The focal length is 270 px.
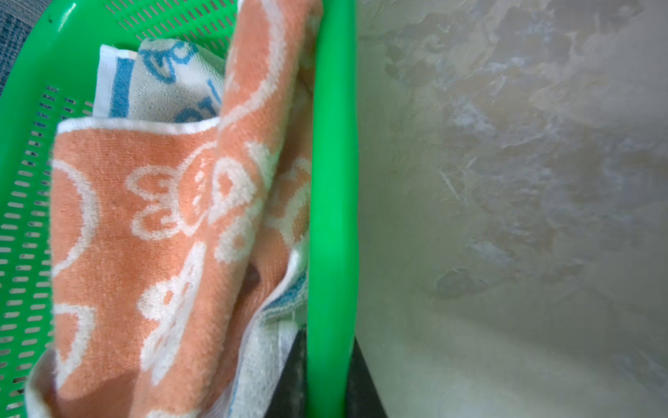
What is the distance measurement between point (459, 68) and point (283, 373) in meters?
0.181

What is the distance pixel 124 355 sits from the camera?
134 mm

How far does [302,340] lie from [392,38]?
7.63 inches

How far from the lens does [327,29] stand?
0.299 ft

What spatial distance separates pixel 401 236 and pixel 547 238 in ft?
0.236

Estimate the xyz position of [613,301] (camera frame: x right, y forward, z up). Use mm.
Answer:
(124, 127, -38)

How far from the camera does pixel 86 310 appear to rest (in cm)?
13.0

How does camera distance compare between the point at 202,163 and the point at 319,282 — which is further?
the point at 202,163

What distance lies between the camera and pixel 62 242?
0.130 meters

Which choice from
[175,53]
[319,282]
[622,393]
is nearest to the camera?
[319,282]

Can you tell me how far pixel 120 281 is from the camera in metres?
0.137

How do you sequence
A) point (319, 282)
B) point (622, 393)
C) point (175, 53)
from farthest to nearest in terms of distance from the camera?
point (175, 53) > point (622, 393) > point (319, 282)

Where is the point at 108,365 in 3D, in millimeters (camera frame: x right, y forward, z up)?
(-110, 131, -72)

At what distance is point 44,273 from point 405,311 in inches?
9.95

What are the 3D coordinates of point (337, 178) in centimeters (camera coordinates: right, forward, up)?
(0.1, 8.1, 0.9)

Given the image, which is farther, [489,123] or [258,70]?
[489,123]

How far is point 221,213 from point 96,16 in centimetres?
19.3

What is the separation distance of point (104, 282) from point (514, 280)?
0.208m

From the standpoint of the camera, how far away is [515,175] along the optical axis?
0.148m

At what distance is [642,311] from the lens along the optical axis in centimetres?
12.2

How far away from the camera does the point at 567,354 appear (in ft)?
0.428

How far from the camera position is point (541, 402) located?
0.132 metres

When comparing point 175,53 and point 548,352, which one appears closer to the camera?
point 548,352
